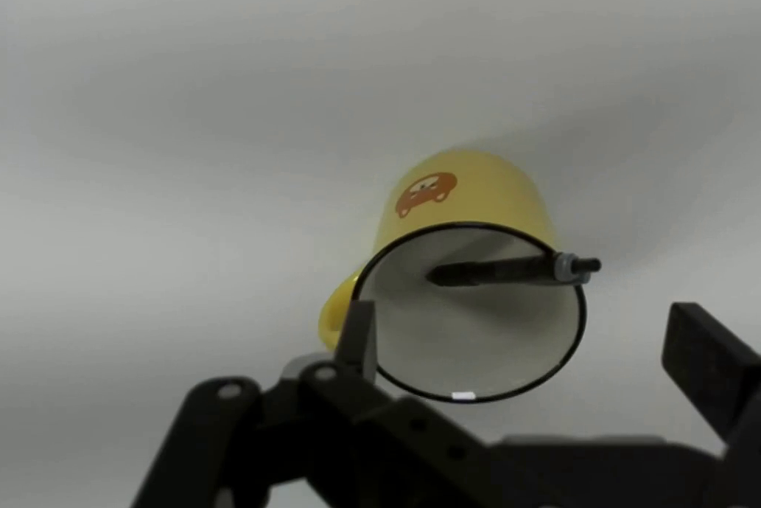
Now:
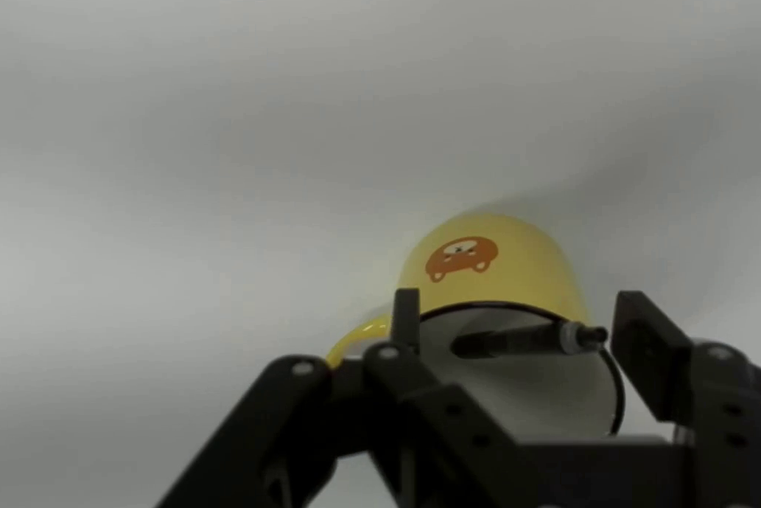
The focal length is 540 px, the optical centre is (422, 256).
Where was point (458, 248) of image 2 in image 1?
[422, 185]
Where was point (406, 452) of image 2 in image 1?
on the gripper
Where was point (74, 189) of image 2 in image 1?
[42, 110]
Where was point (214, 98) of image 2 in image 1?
[188, 24]
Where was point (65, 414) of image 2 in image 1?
[31, 339]
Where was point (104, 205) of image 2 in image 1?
[74, 127]
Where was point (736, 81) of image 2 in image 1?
[683, 37]
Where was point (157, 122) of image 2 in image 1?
[129, 45]
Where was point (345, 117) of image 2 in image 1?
[317, 51]
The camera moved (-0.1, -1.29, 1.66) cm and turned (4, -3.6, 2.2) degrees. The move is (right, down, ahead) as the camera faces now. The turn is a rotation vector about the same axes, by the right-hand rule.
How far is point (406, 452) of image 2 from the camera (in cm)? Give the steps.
In image 1: it moves with the camera, so can't triangulate
Depth by eye ≈ 10.2 cm
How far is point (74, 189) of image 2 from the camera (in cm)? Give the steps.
In image 1: (42, 110)
Lens distortion: small
Without the rotation = (42, 110) rotated by (-4, 3.6, -2.2) degrees = (92, 168)
Shift in y = 168 - 189 = -21 px
Pixels from centre = 168 - 256 = -88 px
Depth = (focal length × move down - pixels from centre × move ahead) / shift = (540 × (-1.29) - (-88) × 1.66) / (-21) = (-696.6 - (-146.08)) / (-21) = -550.52 / (-21) = 26.2 cm
